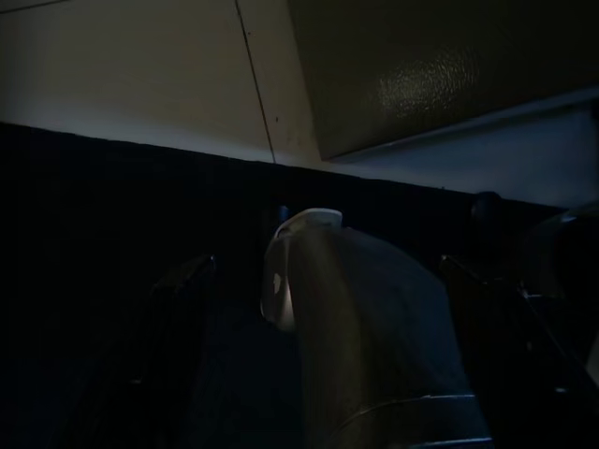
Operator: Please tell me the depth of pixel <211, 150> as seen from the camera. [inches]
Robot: 24.4
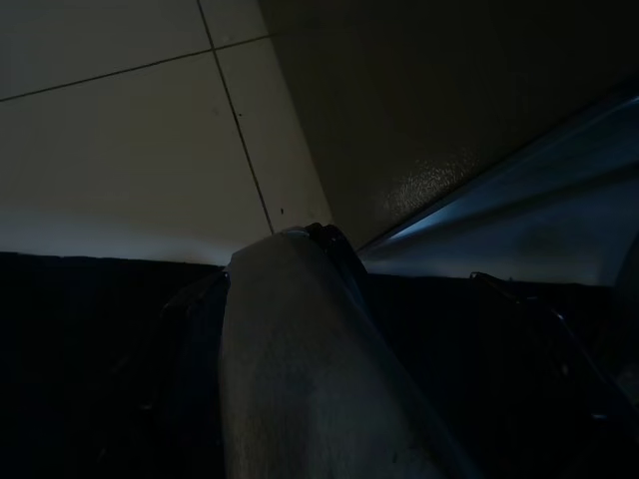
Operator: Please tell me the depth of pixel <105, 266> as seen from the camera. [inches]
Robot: 18.3
